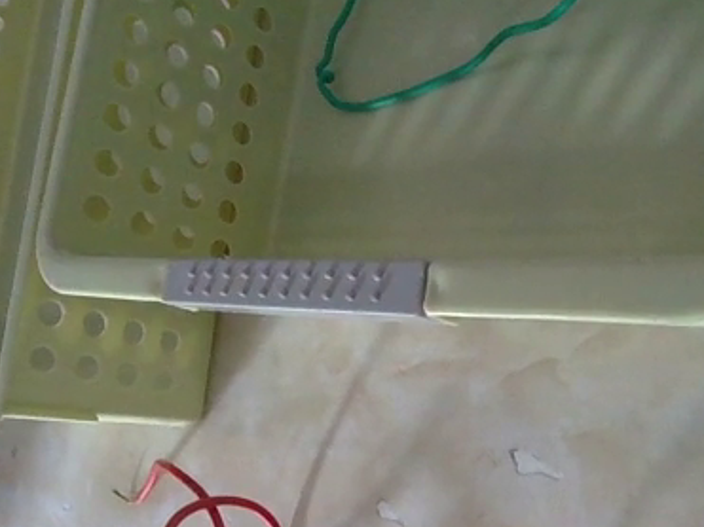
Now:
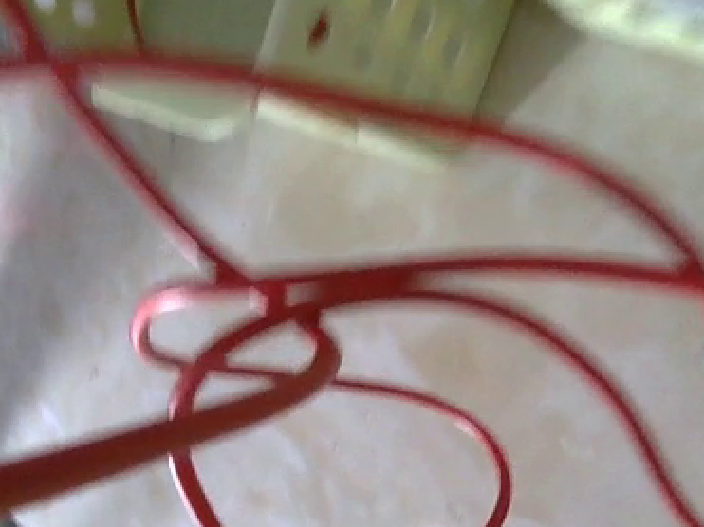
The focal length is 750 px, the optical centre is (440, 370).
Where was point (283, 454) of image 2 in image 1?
out of view
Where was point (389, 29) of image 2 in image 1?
[105, 344]
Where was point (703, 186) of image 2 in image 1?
[351, 391]
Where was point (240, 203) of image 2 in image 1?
[67, 489]
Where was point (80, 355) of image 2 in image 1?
out of view
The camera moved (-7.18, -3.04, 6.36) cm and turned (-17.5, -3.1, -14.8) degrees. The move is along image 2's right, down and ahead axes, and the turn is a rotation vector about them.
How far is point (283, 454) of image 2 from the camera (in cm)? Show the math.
In image 1: out of view, so can't triangulate
Depth ≈ 25.7 cm
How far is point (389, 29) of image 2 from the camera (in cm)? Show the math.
In image 1: (105, 344)
Lens distortion: small
Corrected for the turn = (105, 344) rotated by (17.5, 3.1, 14.8) degrees = (178, 23)
Parallax in x = 178 − 389 = -211 px
Pixels from centre = 178 − 440 = -262 px
Depth = (focal length × move right − pixels from centre × move ahead) / parallax = (750 × (-7.18) − (-262) × 6.36) / (-211) = (-5385 − (-1666.32)) / (-211) = -3718.68 / (-211) = 17.6 cm
